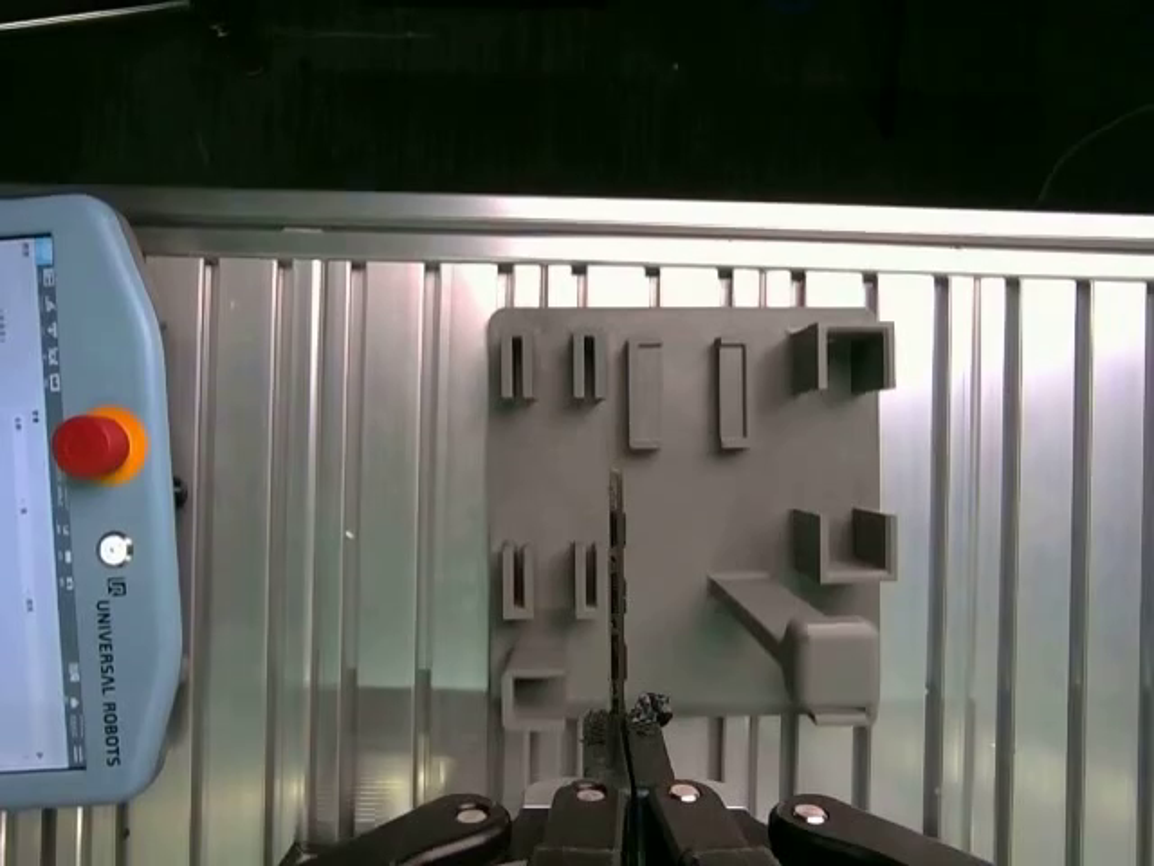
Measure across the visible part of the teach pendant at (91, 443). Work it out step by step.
Real span: about 29.2 cm
Edge pixels: (91, 197), (91, 805)
Span in the image = 805 - 197 = 608 px
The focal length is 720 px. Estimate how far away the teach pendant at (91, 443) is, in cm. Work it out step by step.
Distance from the camera = focal length * real span / span in the image = 720 * 29.2 / 608 = 34.6 cm
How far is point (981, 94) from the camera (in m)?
1.185
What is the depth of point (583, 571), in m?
0.356
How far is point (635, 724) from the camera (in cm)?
14.6
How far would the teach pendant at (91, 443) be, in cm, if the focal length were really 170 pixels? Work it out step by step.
Distance from the camera = focal length * real span / span in the image = 170 * 29.2 / 608 = 8.2 cm
